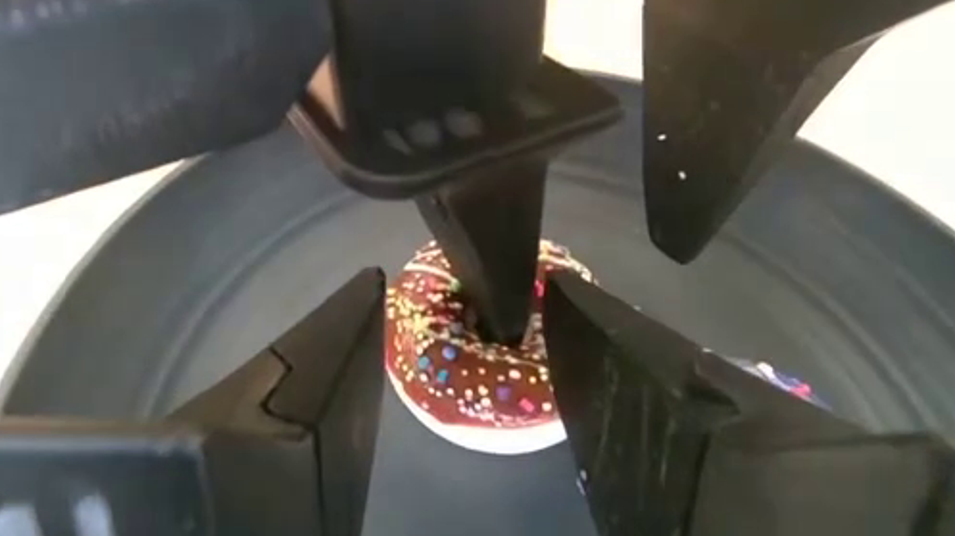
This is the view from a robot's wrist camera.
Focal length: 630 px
Prompt: With the cream donut at pixel (469,383) as the reference, is the black plate at pixel (836,289) to its left or right in the image?
Response: right

Prompt: Should the black plate at pixel (836,289) go down or up in the frame in order to reach the cream donut at pixel (469,383)?
Response: down

